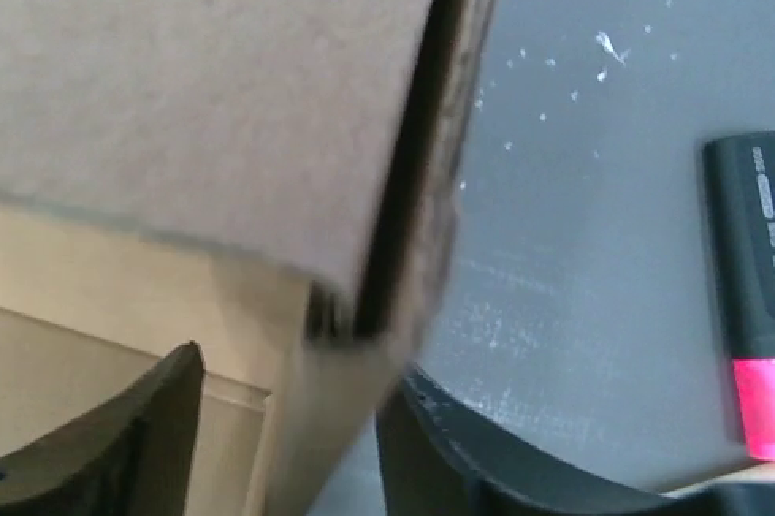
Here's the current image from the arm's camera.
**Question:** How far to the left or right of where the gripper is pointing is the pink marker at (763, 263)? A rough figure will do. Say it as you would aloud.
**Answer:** right by six inches

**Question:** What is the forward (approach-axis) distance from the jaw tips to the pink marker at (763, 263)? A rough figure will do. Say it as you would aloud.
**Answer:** two inches

